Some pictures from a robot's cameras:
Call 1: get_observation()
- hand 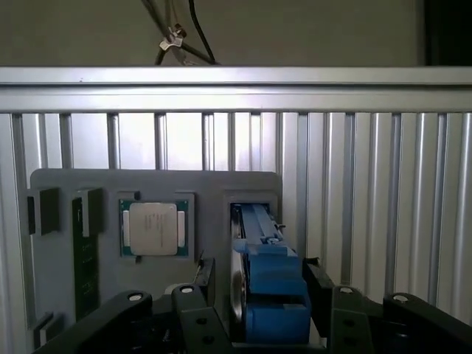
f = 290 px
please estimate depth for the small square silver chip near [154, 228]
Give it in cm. 22.9 centimeters, roughly.
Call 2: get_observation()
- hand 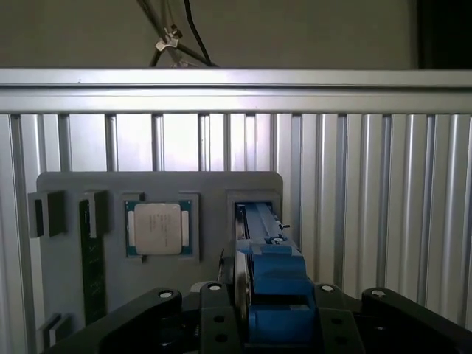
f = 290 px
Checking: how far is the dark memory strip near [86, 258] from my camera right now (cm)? It's roughly 23.6 centimeters from the lens.
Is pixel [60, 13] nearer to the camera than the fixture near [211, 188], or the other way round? It looks like the fixture near [211, 188] is nearer.
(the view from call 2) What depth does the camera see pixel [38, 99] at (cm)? It's roughly 24.6 centimeters from the lens.
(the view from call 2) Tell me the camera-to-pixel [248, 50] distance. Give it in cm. Looks like 105.6 centimeters.
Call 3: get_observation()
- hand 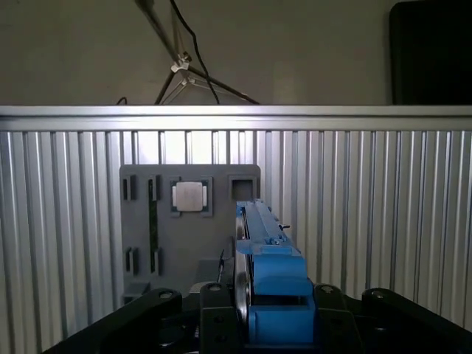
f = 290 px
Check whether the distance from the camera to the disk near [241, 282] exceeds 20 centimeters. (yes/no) No.
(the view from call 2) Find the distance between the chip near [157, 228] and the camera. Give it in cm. The chip near [157, 228] sits about 23.4 centimeters away.
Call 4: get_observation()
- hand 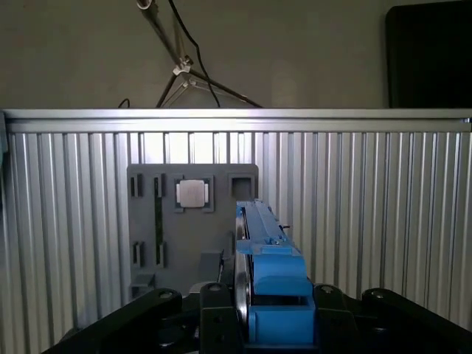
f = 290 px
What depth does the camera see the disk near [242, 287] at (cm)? The disk near [242, 287] sits about 11.7 centimeters away.
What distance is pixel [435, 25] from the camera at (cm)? Somewhere near 117.6 centimeters.
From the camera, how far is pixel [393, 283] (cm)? Around 49.0 centimeters.
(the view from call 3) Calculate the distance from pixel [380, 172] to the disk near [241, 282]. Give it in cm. roughly 40.0 centimeters
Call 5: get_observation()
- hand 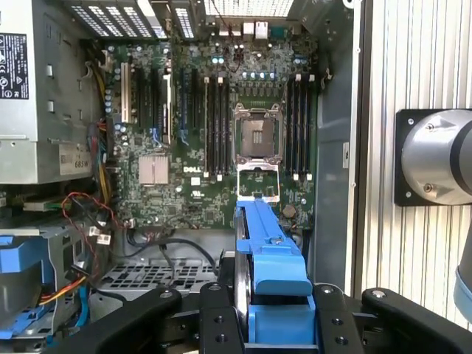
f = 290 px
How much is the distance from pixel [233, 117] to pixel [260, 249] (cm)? I get 36.4 centimeters.
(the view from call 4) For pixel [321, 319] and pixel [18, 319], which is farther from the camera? Pixel [18, 319] is more distant.
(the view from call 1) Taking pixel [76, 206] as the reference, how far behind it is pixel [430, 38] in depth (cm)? By about 81.0 centimeters.
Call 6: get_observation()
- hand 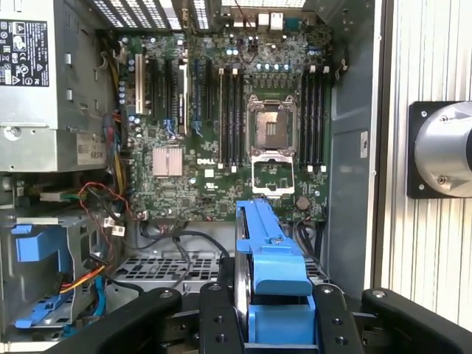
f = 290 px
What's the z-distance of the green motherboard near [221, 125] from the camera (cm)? It's about 45.5 centimeters away.
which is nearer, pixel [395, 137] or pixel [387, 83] Should be pixel [387, 83].
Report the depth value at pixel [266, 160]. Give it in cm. Depth: 45.6 centimeters.
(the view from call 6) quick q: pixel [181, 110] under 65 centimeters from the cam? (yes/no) Yes.
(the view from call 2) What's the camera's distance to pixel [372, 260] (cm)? Looks like 26.4 centimeters.
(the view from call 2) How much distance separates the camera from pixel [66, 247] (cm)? The depth is 24.2 centimeters.
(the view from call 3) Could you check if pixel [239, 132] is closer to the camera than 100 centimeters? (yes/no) Yes.
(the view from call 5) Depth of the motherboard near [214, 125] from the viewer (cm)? Estimated at 45.5 centimeters.
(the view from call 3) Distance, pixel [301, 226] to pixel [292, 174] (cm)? 7.9 centimeters
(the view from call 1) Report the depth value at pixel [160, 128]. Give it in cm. The depth is 25.0 centimeters.
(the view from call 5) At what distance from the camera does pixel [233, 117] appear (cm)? Maybe 45.6 centimeters.
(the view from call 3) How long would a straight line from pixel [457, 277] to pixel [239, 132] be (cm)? Close to 41.3 centimeters.
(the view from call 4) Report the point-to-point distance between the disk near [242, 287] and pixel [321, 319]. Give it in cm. I get 3.5 centimeters.
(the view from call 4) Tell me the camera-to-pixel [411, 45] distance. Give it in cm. Close to 119.8 centimeters.
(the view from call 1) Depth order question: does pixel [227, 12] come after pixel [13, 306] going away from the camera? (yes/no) Yes.
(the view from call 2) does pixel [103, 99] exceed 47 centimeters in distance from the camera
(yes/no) No.
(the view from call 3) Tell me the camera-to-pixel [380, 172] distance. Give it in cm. That's 44.8 centimeters.
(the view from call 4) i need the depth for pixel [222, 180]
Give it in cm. The camera is 45.7 centimeters from pixel [222, 180].
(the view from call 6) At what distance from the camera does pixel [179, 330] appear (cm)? Maybe 10.2 centimeters.
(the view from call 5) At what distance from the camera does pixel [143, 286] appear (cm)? I'd estimate 40.9 centimeters.
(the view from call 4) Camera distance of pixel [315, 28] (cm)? It's 128.9 centimeters away.
